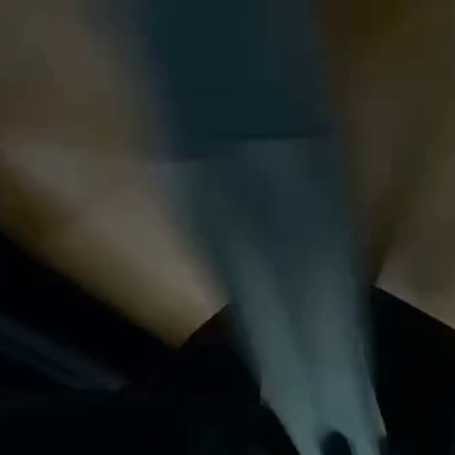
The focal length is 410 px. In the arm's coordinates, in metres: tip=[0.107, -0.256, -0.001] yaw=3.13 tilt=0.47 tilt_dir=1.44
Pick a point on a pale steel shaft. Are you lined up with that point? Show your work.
Pale steel shaft: pixel (282, 240)
Spot straight below the gripper: (309, 273)
Gap right in the picture ≈ -0.007 m
Gap up in the picture ≈ 0.017 m
Picture right, in the arm's axes = (cos(yaw), sin(yaw)) = (cos(3.13), sin(3.13)) = (-1.000, 0.012)
Picture up, in the arm's axes = (-sin(yaw), cos(yaw)) = (-0.012, -1.000)
Move = gap right · picture right + gap up · picture up = -0.007 · (-1.000, 0.012) + 0.017 · (-0.012, -1.000) = (0.007, -0.017) m
Goal = tip + move = (0.107, -0.256) + (0.007, -0.017) = (0.114, -0.273) m
Length of the move = √(0.007² + (-0.017)²) = 0.018 m
Lined up (within 0.02 m)? 0.018 < 0.02, so yes
